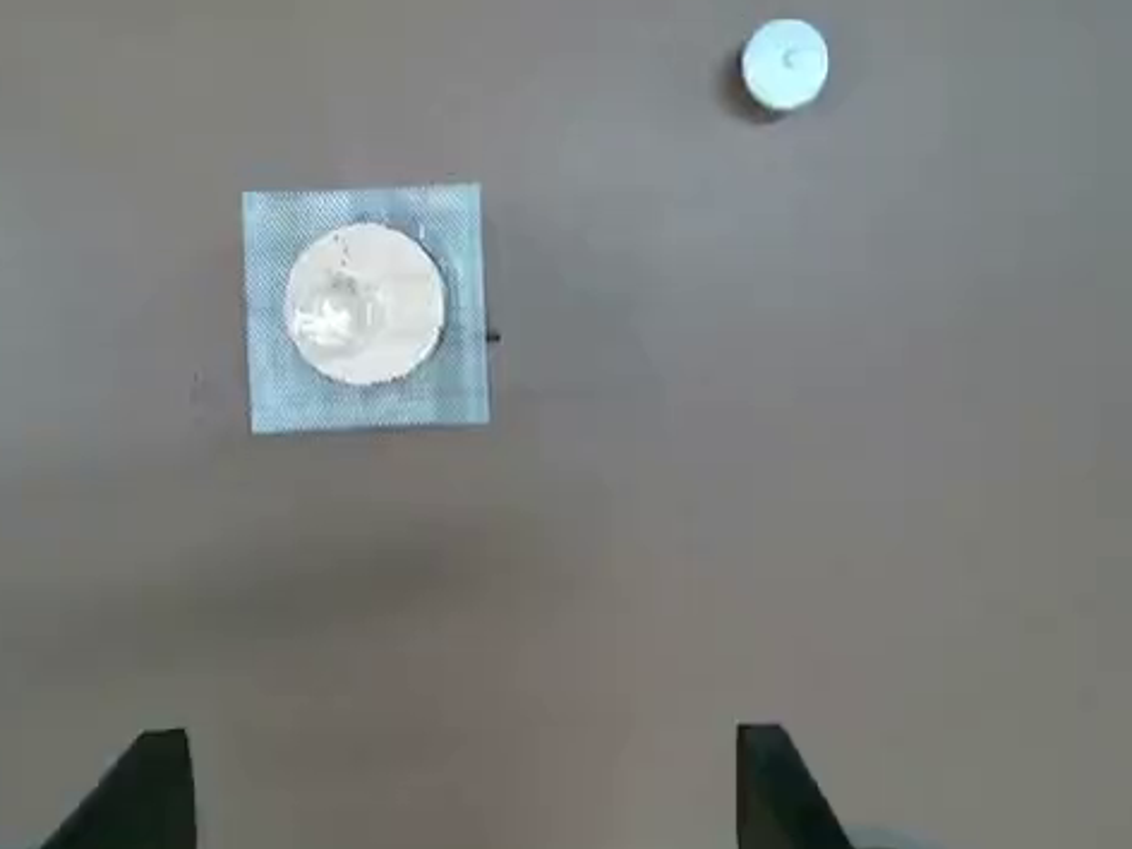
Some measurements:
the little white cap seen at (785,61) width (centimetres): 5.1
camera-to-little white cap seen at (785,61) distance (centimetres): 55.6
